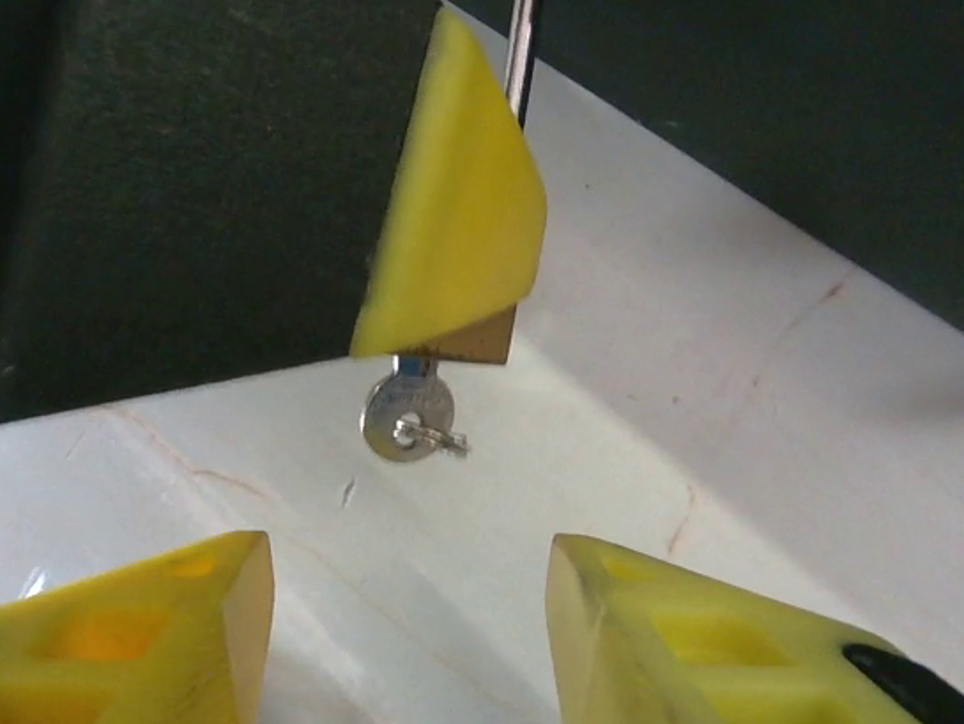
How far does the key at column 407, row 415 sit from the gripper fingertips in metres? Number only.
0.022
